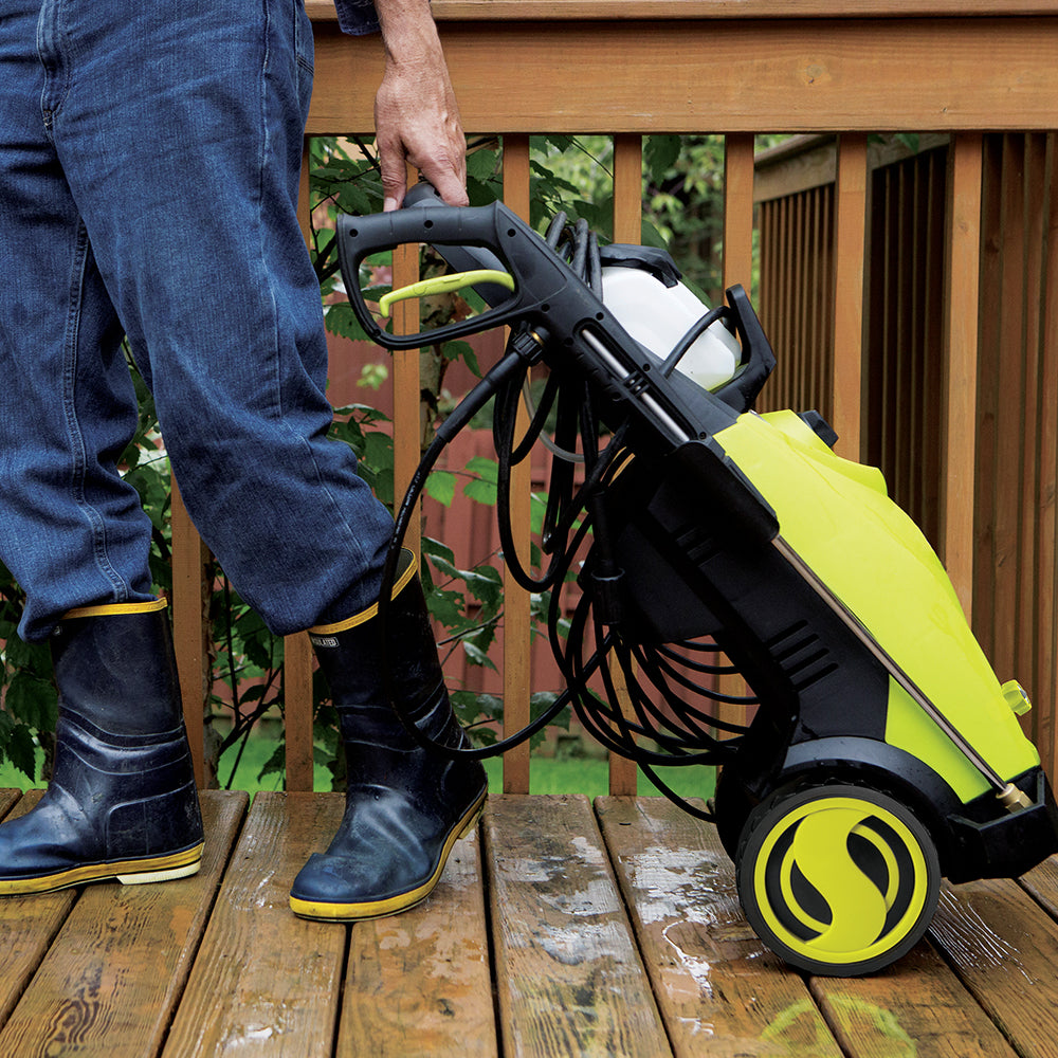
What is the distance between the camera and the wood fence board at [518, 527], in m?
2.039 meters
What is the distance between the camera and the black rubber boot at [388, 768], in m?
1.731 meters
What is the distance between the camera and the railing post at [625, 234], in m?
1.995 meters
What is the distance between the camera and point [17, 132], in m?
1.689 meters
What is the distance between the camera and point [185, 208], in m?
1.620 meters
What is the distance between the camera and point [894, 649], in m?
1.569 meters
